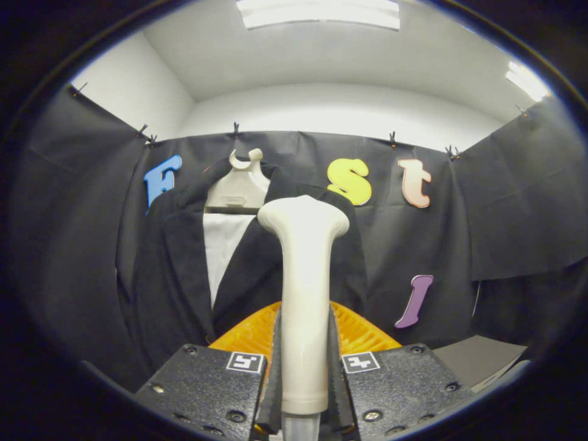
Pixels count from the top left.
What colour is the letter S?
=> Yellow
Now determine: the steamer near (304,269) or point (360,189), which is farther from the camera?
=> point (360,189)
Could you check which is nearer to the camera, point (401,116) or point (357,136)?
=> point (357,136)
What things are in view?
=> Dark jacket, hanger, letters, black curtains, ceiling lights, white-handled object, gripper
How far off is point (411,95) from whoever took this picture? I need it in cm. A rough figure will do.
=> 112 cm
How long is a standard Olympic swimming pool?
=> 50 metres
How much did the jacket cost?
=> I can't tell the jacket's price from the photo.
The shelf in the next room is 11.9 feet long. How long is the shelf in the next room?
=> The shelf in the next room is 11.9 feet long.
